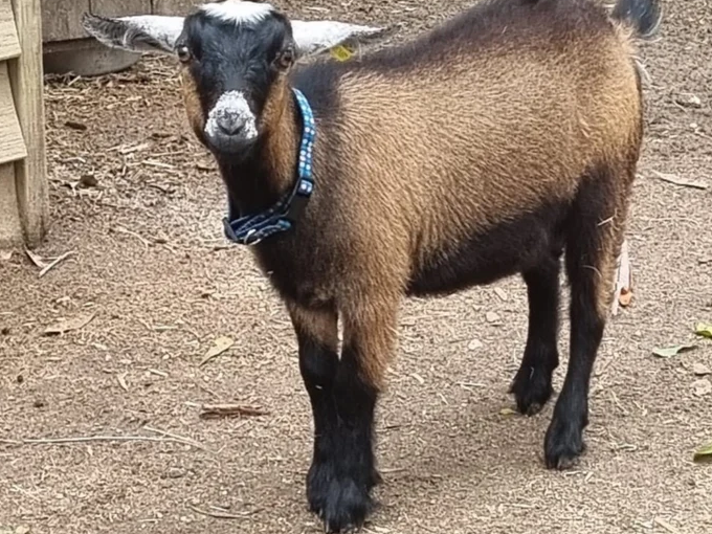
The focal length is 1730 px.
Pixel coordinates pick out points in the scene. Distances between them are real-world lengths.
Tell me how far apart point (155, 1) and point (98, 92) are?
19.1 inches

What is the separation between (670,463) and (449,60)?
1.21 metres

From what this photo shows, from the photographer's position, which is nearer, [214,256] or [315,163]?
[315,163]

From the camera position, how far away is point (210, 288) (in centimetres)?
580

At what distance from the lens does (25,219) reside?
235 inches

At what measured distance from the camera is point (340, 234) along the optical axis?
4.12 metres

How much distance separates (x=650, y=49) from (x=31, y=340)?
137 inches

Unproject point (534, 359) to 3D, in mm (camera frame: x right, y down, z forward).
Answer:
(508, 264, 4932)

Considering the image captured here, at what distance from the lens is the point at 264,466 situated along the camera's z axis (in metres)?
4.67

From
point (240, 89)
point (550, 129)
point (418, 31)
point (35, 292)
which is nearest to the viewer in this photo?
point (240, 89)

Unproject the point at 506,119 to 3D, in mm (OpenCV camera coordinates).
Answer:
(385, -377, 4429)

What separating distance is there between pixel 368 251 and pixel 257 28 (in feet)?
2.08

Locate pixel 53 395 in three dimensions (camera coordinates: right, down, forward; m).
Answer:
(-0.88, 0.37, 5.10)

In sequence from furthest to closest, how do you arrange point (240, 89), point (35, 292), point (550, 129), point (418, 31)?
point (418, 31), point (35, 292), point (550, 129), point (240, 89)

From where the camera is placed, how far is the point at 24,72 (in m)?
5.81

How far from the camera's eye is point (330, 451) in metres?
4.34

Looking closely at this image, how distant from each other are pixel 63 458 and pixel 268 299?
46.5 inches

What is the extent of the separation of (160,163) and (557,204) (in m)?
2.46

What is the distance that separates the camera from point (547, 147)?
4459 millimetres

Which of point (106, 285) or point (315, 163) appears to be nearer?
point (315, 163)

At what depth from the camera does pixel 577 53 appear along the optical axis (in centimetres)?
456

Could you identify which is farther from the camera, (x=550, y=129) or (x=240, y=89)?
(x=550, y=129)

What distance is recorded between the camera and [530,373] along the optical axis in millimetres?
4957
